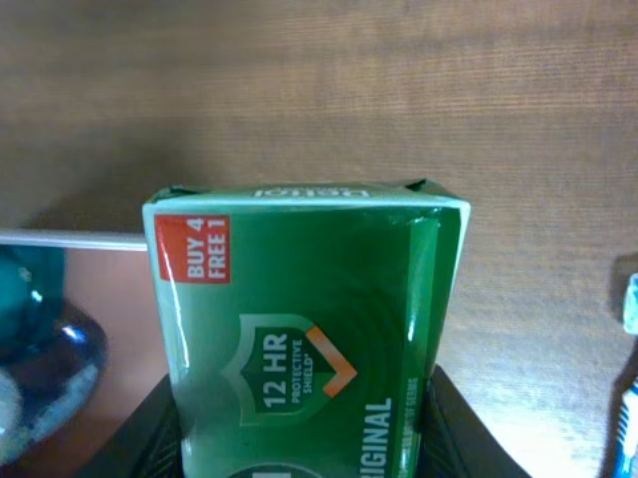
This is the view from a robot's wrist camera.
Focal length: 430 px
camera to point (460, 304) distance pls about 11.6 inches
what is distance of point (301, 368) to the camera about 2.8 inches
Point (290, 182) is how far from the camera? about 11.8 inches
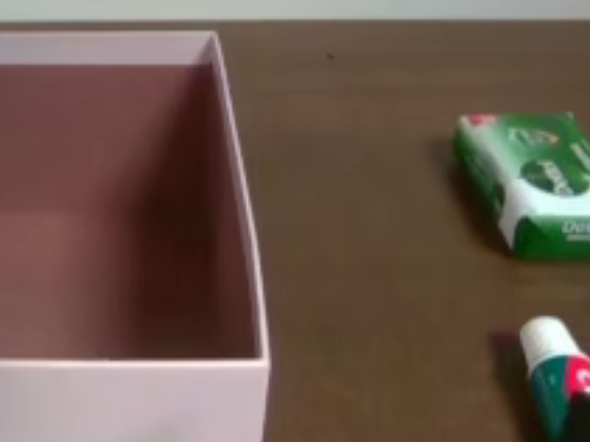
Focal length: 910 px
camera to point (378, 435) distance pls about 13.2 inches
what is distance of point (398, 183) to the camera about 18.5 inches
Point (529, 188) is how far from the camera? about 16.6 inches
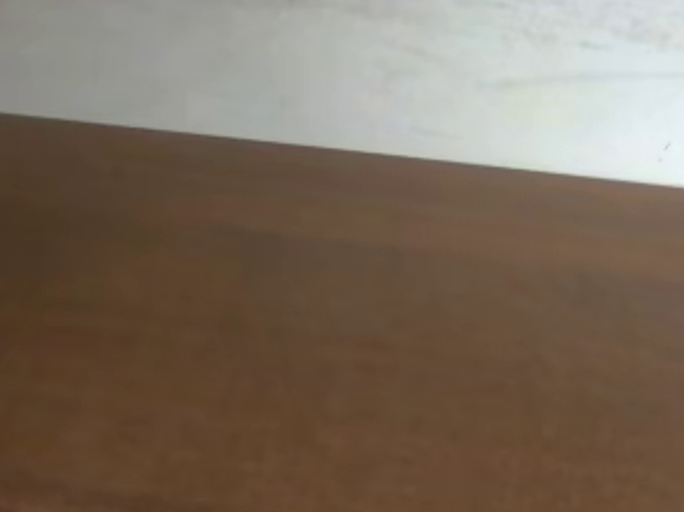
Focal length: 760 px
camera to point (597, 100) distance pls about 22.8 inches
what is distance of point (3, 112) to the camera about 26.7 inches
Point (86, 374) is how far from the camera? about 14.7 inches
